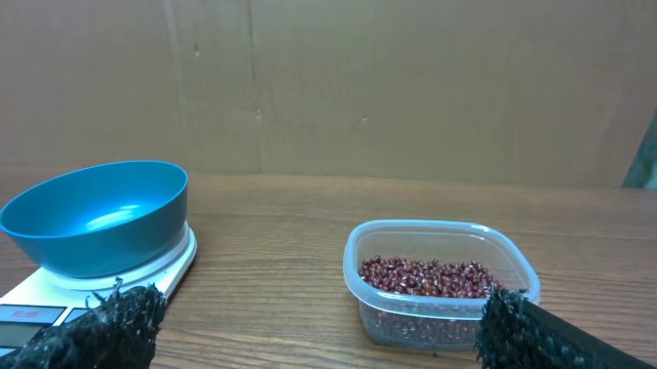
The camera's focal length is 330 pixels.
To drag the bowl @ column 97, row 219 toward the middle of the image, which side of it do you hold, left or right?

Right.

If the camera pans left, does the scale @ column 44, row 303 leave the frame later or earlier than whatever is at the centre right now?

Later.

